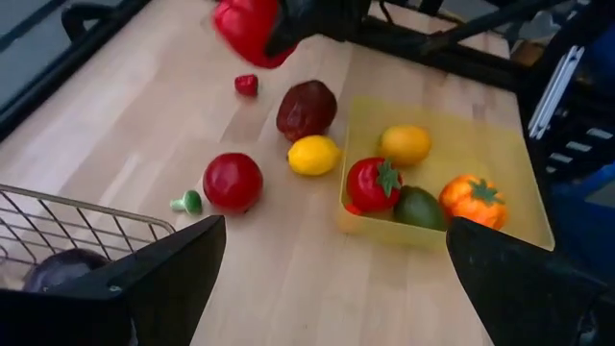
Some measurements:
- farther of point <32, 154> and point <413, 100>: point <413, 100>
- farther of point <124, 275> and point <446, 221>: point <446, 221>
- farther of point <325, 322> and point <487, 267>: point <325, 322>
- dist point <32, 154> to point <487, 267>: 49cm
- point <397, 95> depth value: 54cm
